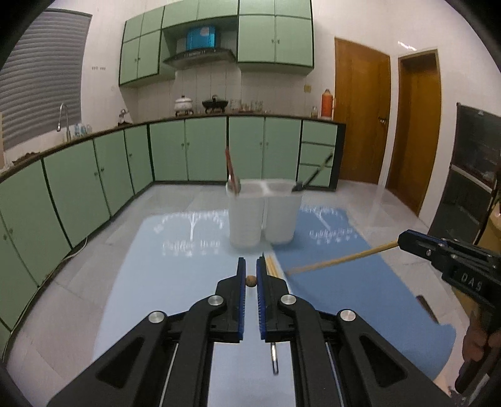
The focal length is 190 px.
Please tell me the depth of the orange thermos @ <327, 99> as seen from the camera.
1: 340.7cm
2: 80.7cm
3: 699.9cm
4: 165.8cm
4: 165.8cm
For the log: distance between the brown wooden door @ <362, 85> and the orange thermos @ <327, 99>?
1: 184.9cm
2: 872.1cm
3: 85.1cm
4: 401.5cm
3: 85.1cm
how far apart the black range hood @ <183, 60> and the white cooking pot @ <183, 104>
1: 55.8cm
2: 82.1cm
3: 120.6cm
1: 55.8cm
